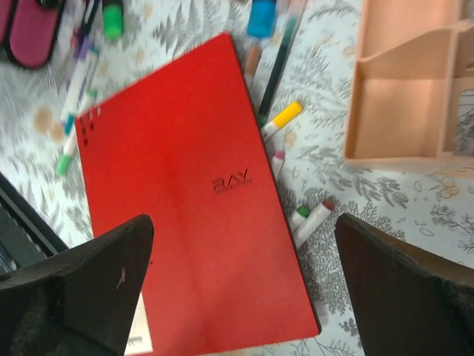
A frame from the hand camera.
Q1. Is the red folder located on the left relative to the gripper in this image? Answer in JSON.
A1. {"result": true}

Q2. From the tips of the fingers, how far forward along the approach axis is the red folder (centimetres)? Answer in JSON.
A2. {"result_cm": 15.5}

